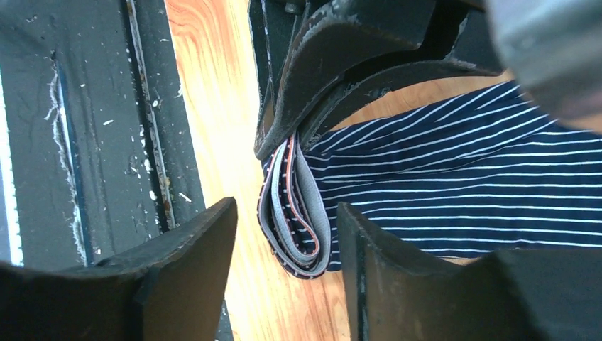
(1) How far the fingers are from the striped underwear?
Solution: 0.122 meters.
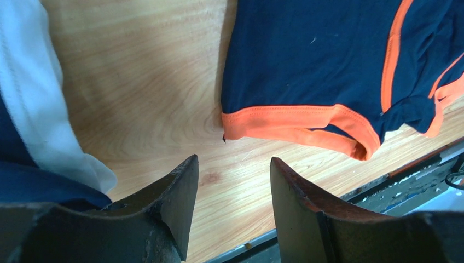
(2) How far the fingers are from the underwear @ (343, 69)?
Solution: 0.101 meters.
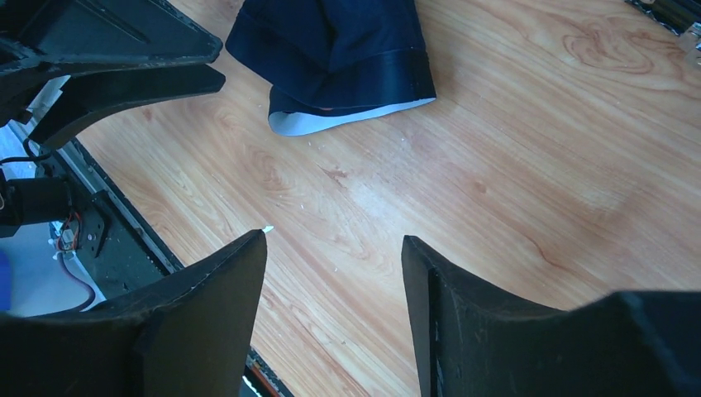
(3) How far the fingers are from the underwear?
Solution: 0.158 meters.
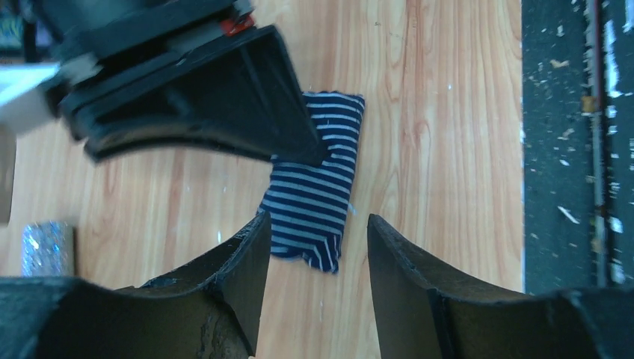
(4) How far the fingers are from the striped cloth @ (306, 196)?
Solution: 0.047 meters.
